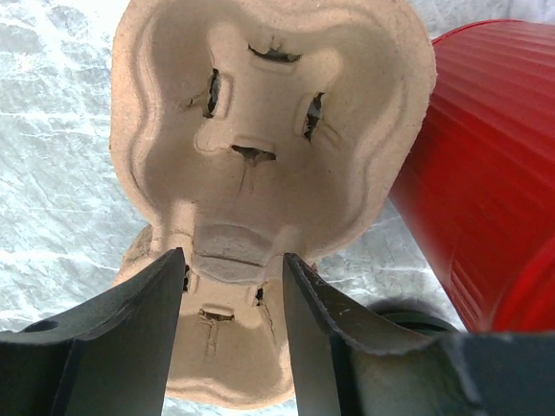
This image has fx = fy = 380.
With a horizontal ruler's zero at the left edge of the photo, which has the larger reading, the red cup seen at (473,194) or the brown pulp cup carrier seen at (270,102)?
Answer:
the red cup
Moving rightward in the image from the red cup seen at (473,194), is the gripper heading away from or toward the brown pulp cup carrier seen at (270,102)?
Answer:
away from
